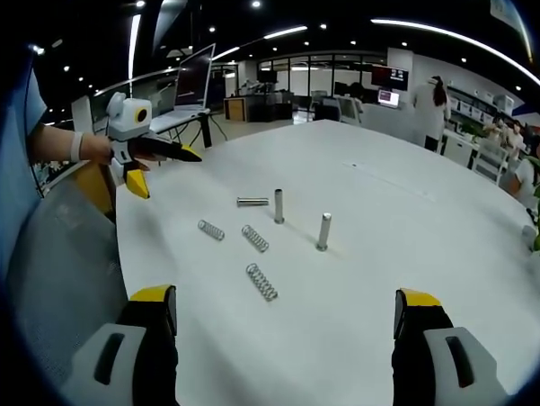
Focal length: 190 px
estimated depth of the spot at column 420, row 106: 154 cm.
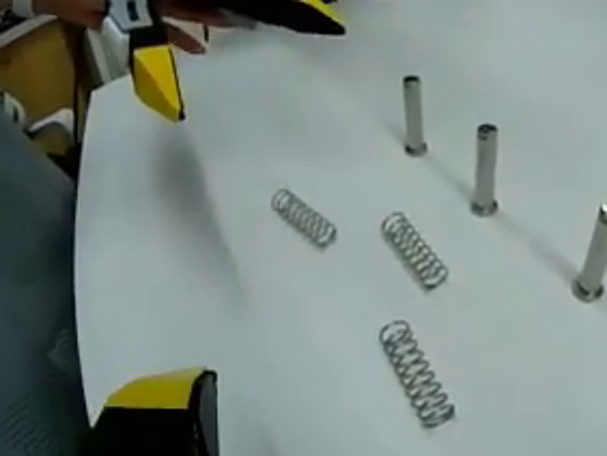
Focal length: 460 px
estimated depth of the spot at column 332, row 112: 39 cm.
